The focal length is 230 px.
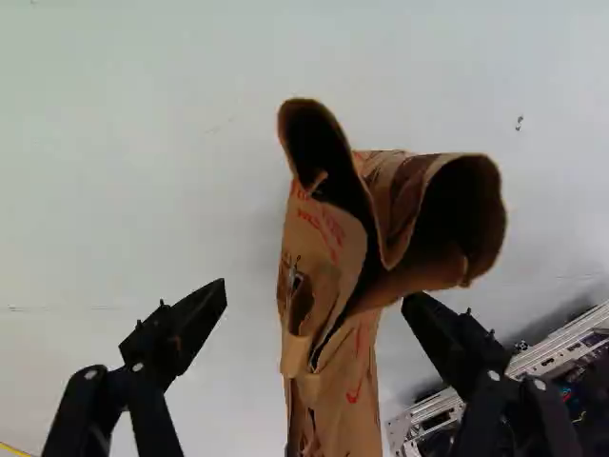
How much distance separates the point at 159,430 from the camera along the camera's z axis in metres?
0.079

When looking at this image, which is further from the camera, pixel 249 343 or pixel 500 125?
pixel 249 343

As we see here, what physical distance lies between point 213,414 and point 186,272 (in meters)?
0.438

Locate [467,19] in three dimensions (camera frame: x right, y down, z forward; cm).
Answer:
(21.3, -30.4, 29.3)

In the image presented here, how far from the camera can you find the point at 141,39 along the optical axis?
0.326 meters

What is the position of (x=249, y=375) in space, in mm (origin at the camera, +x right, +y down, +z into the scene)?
(-153, 332, 553)

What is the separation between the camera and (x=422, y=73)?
1.050 feet

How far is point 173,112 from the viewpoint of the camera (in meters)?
0.360

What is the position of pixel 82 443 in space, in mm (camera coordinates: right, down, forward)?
(-81, 71, 74)

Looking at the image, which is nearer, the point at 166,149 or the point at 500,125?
the point at 500,125

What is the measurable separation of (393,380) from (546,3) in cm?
71.9

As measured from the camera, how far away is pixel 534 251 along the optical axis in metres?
0.403

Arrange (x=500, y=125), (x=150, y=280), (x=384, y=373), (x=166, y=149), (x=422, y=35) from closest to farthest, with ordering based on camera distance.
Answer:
(x=422, y=35) < (x=500, y=125) < (x=166, y=149) < (x=150, y=280) < (x=384, y=373)

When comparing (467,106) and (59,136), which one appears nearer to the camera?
(467,106)

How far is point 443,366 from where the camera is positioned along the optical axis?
0.406 feet

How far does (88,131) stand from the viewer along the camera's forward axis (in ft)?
1.240

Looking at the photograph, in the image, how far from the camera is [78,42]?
1.082ft

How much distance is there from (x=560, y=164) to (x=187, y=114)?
608 millimetres

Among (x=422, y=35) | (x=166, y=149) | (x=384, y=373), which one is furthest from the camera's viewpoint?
(x=384, y=373)

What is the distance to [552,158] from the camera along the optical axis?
0.347 metres

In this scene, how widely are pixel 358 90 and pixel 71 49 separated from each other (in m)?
0.458

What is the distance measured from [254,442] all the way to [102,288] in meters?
0.585

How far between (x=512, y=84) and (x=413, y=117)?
147mm
